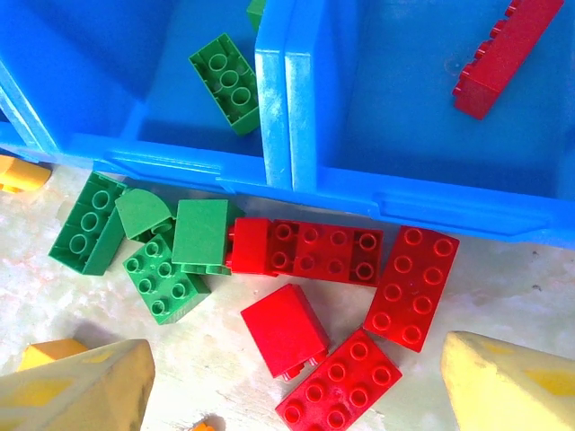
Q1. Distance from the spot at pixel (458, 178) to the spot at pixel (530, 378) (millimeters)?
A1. Somewhere around 164 millimeters.

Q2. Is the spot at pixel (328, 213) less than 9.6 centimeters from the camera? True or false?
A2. False

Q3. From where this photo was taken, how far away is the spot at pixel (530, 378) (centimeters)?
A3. I'd say 6.7 centimeters.

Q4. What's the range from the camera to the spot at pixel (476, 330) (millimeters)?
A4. Close to 194 millimeters.

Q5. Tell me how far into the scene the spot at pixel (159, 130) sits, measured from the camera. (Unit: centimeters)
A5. Around 25.8 centimeters.

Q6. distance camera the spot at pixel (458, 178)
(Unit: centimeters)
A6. 21.1 centimeters, roughly.

